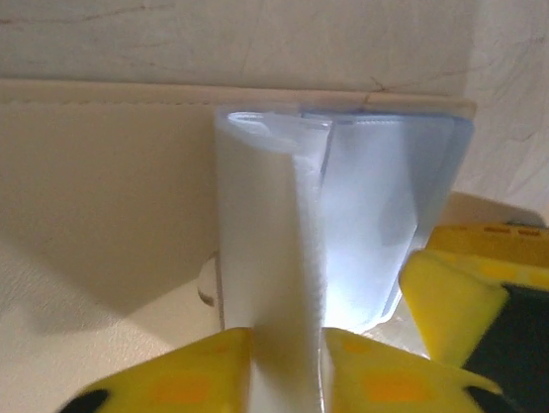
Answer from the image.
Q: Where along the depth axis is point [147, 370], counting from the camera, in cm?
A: It's roughly 7 centimeters from the lens.
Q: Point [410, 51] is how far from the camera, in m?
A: Depth: 0.12 meters.
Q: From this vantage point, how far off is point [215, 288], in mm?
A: About 119 millimeters from the camera.
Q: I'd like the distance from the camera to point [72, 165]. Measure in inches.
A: The depth is 3 inches.
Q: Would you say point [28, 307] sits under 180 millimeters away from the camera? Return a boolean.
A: true
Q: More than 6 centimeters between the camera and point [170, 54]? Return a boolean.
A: true
